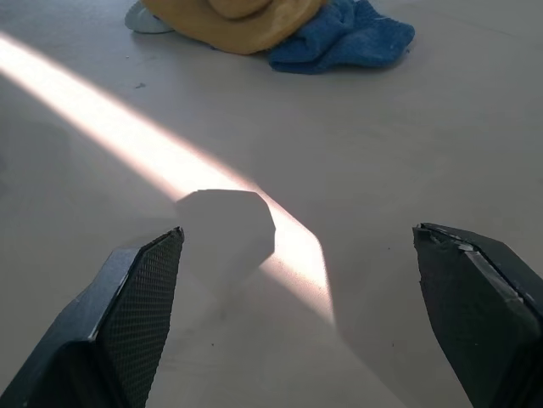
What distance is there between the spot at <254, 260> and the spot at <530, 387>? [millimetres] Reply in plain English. Taking depth into account, the spot at <254, 260> and the spot at <530, 387> are 109 mm apart.
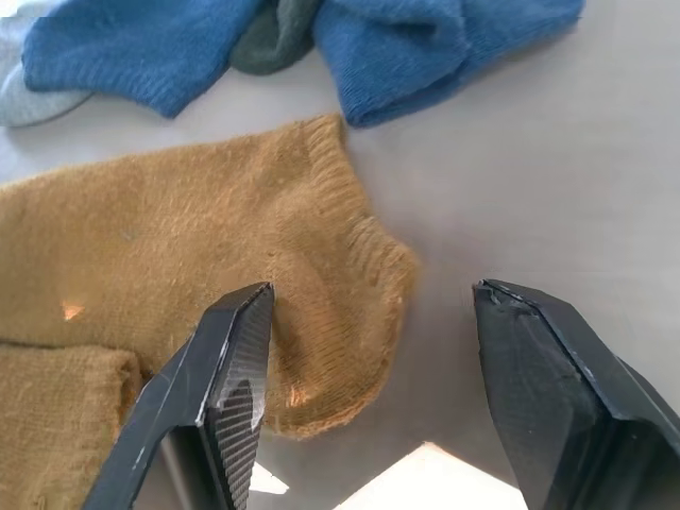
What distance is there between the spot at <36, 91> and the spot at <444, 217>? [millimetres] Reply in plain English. Taking depth into account, the spot at <36, 91> and the spot at <444, 217> are 194 mm apart.
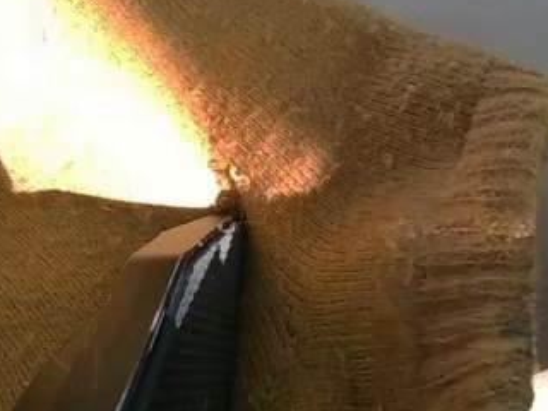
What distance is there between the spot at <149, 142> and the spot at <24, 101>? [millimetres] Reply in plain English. Taking depth into account, the spot at <149, 142> and the spot at <24, 101> are 21 mm apart.
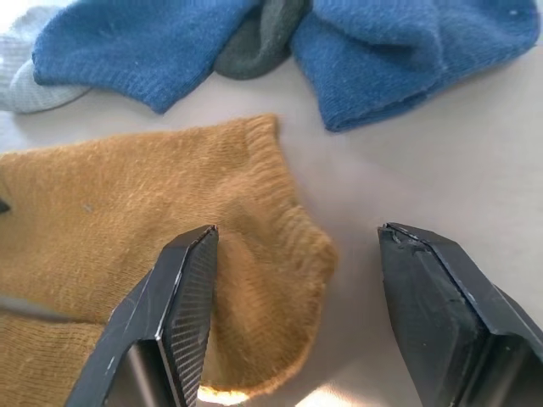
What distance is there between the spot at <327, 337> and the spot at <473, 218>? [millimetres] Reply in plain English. Taking depth into account, the spot at <327, 337> and the spot at <473, 218> are 56 mm apart.
